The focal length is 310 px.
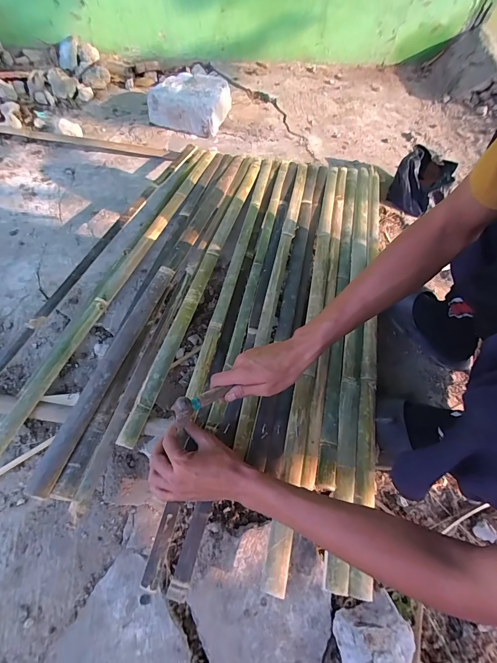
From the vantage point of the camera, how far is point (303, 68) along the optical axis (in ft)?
4.234

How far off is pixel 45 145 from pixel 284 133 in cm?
80.0

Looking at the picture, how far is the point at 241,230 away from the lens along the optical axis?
78.0 cm

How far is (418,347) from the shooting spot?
72.3 cm

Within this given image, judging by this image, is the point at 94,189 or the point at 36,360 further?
the point at 94,189

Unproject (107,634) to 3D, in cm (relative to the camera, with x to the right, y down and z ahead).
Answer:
(-20.1, 43.2, 44.8)

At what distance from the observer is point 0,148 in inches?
39.62

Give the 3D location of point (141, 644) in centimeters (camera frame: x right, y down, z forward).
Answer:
(-15.0, 43.8, 43.9)

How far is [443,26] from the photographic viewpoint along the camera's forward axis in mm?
1252

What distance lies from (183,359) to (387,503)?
18.41 inches

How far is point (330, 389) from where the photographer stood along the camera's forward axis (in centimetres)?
58.4

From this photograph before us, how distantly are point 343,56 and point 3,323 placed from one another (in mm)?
1594

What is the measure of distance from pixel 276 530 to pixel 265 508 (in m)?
0.072

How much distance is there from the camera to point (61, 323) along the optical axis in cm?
69.1

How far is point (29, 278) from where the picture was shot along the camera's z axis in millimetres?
756

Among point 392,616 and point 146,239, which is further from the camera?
point 146,239

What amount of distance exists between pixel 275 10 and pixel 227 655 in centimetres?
181.0

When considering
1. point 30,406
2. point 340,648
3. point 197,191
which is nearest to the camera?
point 340,648

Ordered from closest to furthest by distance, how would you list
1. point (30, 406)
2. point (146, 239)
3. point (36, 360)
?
point (30, 406)
point (36, 360)
point (146, 239)

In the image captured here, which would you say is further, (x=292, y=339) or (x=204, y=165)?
(x=204, y=165)

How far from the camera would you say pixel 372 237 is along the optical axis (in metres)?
0.806

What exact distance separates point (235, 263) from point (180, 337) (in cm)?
22.6

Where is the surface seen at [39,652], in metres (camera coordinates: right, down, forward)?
(-0.297, 0.454, 0.445)
